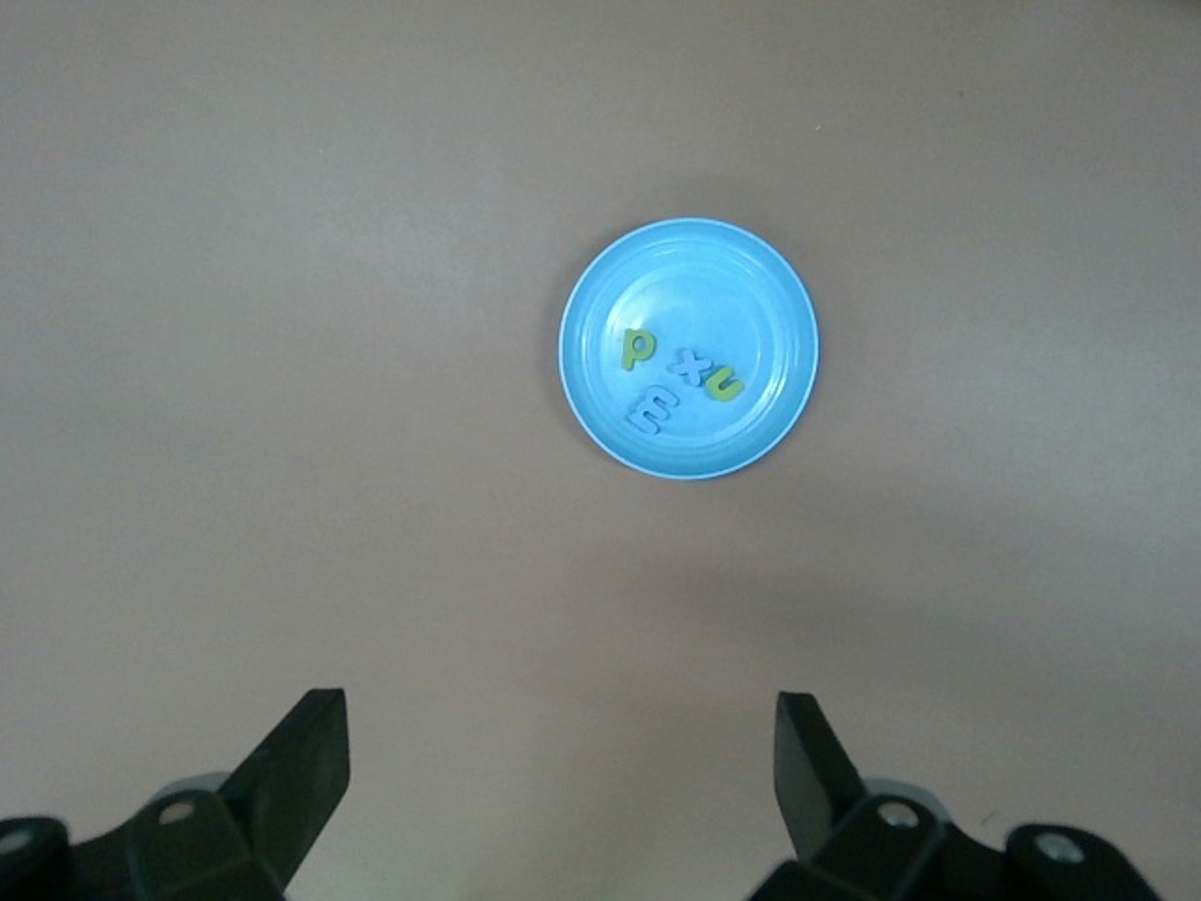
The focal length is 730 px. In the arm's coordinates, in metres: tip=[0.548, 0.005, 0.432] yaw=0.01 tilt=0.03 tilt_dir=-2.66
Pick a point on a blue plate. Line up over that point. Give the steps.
Blue plate: at (689, 327)
Where the gripper would land: (610, 478)
Error right in the image ≈ 0.064 m
Error up in the image ≈ 0.121 m
Image right, in the arm's axes = (cos(yaw), sin(yaw)) = (cos(0.01), sin(0.01)) = (1.000, 0.010)
Image up, in the arm's axes = (-sin(yaw), cos(yaw)) = (-0.010, 1.000)
Move = error right × image right + error up × image up = 0.064 × (1.000, 0.010) + 0.121 × (-0.010, 1.000) = (0.063, 0.122) m
New position = tip + move = (0.548, 0.005) + (0.063, 0.122) = (0.611, 0.127) m
Distance to move = √(0.063² + 0.122²) = 0.137 m
Already lined up (within 0.02 m)? 0.137 ≥ 0.02, so no
